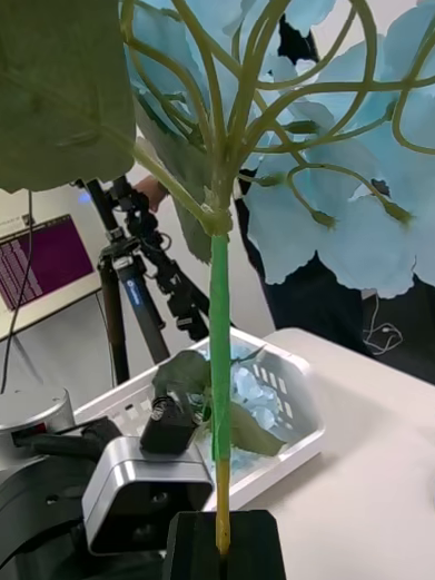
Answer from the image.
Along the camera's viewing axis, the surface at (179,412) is 6.5 inches out.
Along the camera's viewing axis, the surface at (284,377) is 23.2 inches out.
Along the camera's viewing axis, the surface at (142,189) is 36.0 inches out.
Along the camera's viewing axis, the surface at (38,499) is 8.7 inches out.
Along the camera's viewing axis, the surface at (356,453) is 20.8 inches out.
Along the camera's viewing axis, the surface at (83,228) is 72.8 inches out.
